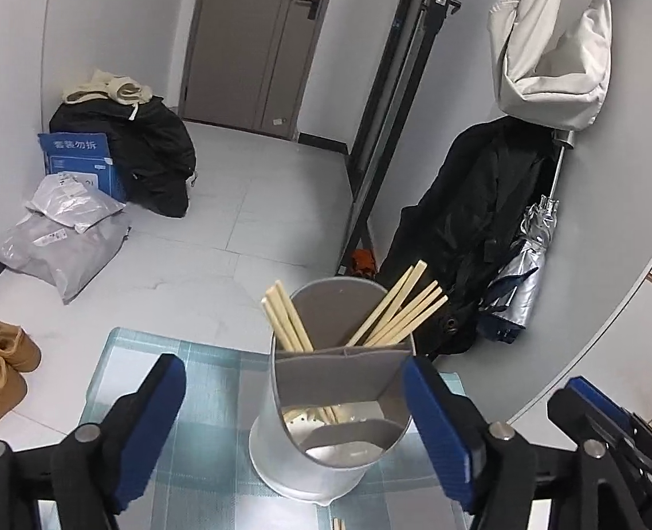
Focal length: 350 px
The segment joining the metal utensil holder at column 328, row 432 and the checked cloth at column 202, row 529 has a length of 147 millimeters.
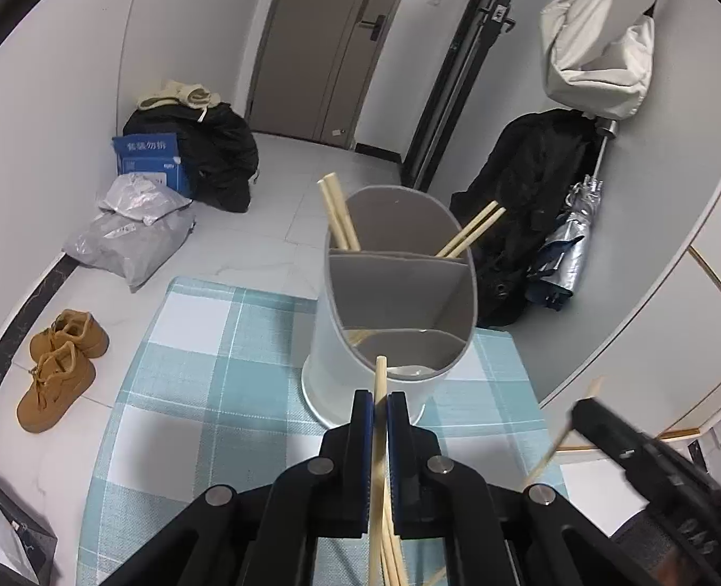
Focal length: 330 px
The segment joining the checked cloth at column 208, row 363 and the spot at column 246, row 251 has a length of 885 millimeters.
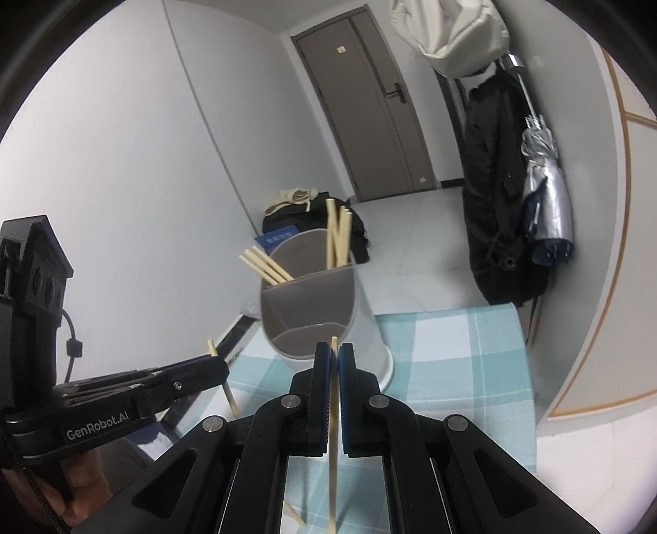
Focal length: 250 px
The segment joining the spot at column 445, row 111 and the spot at column 301, row 364 has a length of 2376 millimeters.
